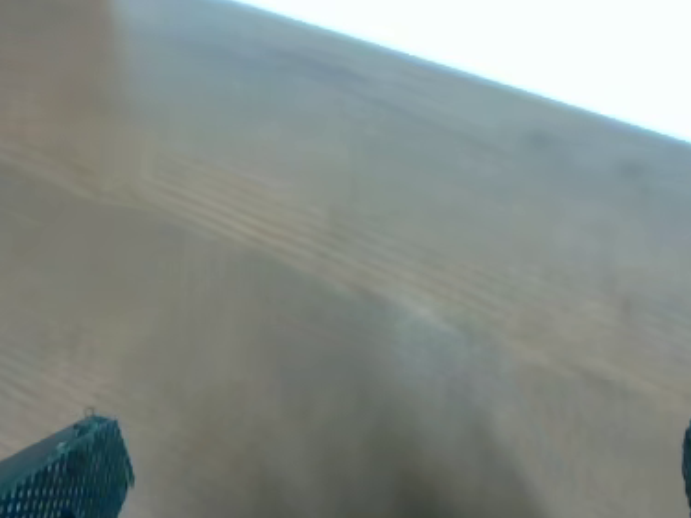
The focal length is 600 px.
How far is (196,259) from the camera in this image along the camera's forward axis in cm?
36.1

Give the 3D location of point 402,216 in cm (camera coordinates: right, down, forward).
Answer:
(4.0, -3.0, 41.4)

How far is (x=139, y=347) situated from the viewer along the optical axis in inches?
12.24

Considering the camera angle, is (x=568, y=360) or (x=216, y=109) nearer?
(x=568, y=360)

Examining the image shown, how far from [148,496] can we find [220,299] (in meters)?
0.113

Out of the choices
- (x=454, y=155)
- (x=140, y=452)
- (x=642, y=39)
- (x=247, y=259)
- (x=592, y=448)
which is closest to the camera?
(x=140, y=452)

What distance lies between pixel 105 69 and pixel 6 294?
0.831ft

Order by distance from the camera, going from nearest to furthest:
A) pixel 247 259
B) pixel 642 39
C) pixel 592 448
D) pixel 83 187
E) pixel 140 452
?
1. pixel 140 452
2. pixel 592 448
3. pixel 247 259
4. pixel 83 187
5. pixel 642 39

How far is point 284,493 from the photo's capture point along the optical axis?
0.867ft

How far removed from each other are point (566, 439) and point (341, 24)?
0.486 metres

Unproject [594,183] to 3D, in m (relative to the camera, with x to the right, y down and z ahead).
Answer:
(0.205, -0.062, 0.475)

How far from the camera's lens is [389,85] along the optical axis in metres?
0.553

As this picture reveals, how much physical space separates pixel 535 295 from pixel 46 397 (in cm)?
27.3

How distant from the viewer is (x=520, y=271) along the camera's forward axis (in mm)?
386

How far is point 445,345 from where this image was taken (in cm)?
33.3

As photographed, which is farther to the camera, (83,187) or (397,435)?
(83,187)

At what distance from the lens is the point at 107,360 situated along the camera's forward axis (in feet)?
0.996

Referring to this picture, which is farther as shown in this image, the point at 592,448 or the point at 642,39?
the point at 642,39

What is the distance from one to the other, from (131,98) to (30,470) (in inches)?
17.61

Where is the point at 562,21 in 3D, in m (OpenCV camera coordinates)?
(0.202, -0.221, 0.532)

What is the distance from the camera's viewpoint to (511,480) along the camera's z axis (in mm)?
279

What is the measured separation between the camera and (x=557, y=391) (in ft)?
1.047

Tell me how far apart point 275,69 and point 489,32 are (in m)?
0.210
